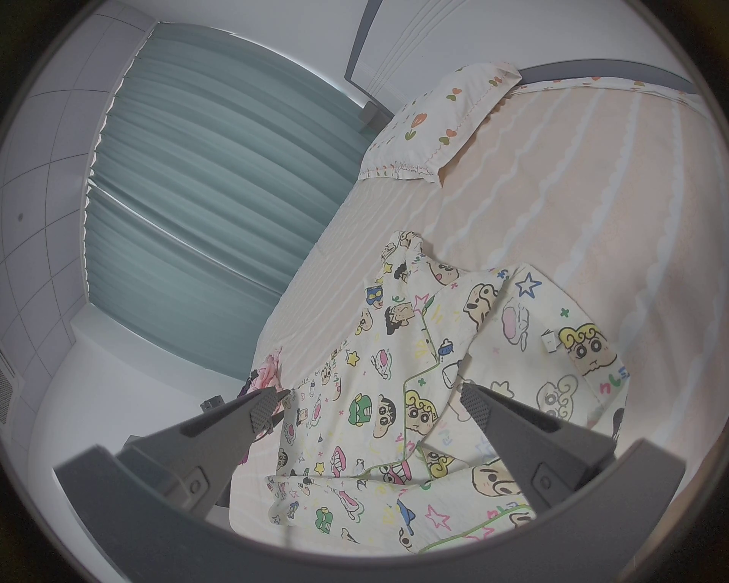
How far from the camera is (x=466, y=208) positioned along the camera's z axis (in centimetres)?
27.3

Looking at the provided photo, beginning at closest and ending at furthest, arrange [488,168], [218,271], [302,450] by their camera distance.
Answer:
[488,168], [302,450], [218,271]

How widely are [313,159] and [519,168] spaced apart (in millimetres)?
1445

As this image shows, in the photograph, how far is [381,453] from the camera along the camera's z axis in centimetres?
19.4

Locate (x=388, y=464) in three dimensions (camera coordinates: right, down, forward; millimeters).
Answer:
(27, 197, 179)

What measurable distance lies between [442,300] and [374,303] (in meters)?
0.14

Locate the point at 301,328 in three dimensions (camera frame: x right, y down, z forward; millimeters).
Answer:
(-224, 130, 675)

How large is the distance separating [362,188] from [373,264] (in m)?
0.62

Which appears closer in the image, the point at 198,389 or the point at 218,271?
the point at 218,271

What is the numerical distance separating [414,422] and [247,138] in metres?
1.76

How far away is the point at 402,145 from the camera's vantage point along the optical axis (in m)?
0.41

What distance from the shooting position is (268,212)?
1.38m

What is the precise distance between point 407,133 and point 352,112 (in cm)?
121.6

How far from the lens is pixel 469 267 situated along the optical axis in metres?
0.23

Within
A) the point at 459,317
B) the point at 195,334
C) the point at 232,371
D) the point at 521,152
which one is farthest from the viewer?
the point at 232,371

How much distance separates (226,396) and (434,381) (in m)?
2.86

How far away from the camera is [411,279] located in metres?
0.25

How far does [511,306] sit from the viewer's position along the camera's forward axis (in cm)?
15.9

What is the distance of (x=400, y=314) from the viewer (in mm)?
282

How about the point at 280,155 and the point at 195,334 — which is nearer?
the point at 280,155

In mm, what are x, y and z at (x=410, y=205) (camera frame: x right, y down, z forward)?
(107, -200, 426)

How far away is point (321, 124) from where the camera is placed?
1134mm
